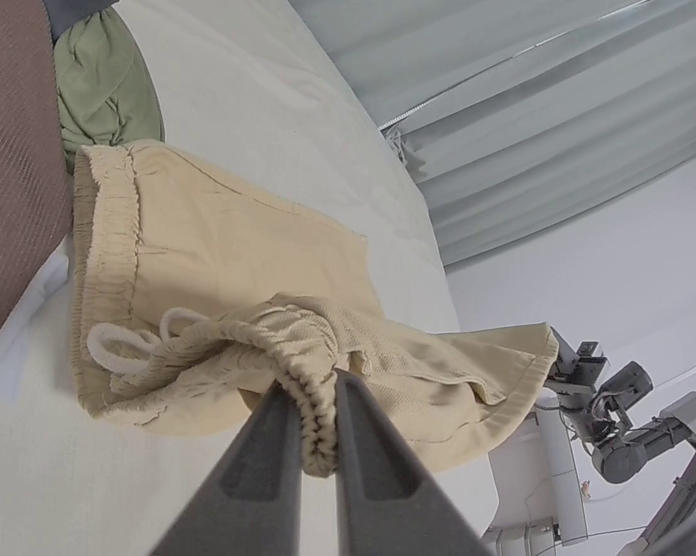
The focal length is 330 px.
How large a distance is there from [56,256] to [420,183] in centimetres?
171.5

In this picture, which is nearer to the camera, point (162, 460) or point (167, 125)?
point (162, 460)

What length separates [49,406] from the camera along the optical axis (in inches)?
5.07

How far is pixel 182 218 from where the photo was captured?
0.199m

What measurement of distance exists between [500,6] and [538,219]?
141.4 cm

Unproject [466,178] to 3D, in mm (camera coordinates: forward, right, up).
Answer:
(1659, 641, 507)

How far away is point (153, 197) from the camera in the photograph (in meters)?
0.178

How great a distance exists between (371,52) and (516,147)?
2.969ft

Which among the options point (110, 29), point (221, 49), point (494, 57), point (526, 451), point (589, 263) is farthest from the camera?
point (526, 451)

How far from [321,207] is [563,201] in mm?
1974

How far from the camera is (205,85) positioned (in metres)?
0.309

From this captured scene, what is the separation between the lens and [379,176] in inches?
37.69

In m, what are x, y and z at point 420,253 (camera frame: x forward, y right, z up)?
(1.093, 0.240, 0.076)

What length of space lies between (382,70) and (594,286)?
1871 mm

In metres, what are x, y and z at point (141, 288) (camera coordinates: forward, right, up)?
(0.167, -0.116, -0.010)

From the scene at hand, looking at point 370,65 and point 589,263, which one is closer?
point 370,65

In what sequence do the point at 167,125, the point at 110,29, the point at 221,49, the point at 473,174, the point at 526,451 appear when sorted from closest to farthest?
the point at 110,29, the point at 167,125, the point at 221,49, the point at 473,174, the point at 526,451

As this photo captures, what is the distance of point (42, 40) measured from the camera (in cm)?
10.7

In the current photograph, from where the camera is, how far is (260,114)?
1.330 feet

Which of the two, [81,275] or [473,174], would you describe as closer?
[81,275]

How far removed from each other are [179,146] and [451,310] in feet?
3.957

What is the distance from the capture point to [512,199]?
5.884 ft

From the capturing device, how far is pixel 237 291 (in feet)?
0.793
